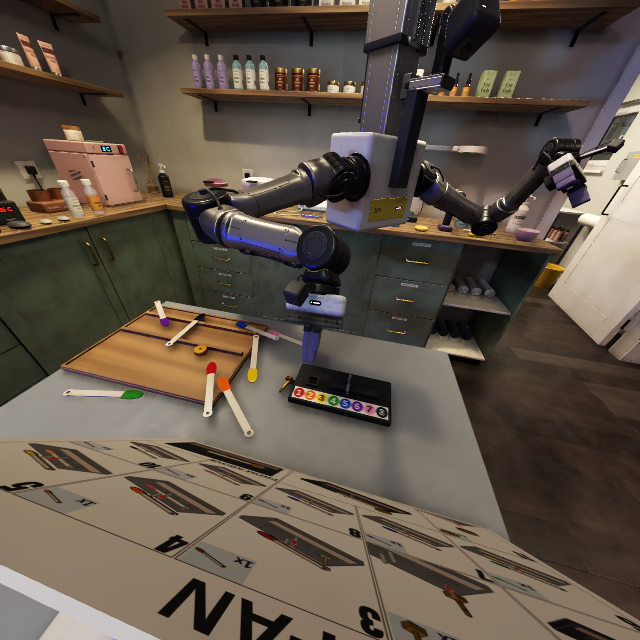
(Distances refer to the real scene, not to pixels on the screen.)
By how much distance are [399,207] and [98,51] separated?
2139 millimetres

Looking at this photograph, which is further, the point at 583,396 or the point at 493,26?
the point at 583,396

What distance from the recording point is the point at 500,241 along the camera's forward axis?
1243 mm

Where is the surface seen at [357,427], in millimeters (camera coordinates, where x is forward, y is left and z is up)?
(395, -62, -179)

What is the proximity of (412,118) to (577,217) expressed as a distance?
149.66 inches

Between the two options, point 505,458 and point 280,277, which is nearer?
point 505,458

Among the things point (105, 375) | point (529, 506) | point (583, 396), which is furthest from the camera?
point (583, 396)

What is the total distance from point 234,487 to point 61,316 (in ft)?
4.829

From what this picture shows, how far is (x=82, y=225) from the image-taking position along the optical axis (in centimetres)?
111.1

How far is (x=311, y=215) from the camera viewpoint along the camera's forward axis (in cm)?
143.2

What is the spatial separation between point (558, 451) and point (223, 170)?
2764 millimetres

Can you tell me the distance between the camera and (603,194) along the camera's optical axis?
105.46 inches

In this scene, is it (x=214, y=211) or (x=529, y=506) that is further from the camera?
(x=529, y=506)

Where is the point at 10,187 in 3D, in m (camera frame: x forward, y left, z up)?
(1.204, 1.570, 0.672)

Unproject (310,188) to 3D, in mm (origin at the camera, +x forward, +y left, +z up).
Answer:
(633, 25, 351)

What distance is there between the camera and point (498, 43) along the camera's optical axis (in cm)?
119.5

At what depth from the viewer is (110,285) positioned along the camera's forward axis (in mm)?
1298

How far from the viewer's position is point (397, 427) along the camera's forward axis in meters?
0.399

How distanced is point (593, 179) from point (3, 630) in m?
4.832

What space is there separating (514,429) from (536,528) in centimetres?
48.8

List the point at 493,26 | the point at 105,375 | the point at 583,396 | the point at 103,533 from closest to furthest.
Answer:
the point at 103,533, the point at 105,375, the point at 493,26, the point at 583,396

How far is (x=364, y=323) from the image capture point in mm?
1699

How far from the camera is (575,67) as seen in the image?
46.59 inches
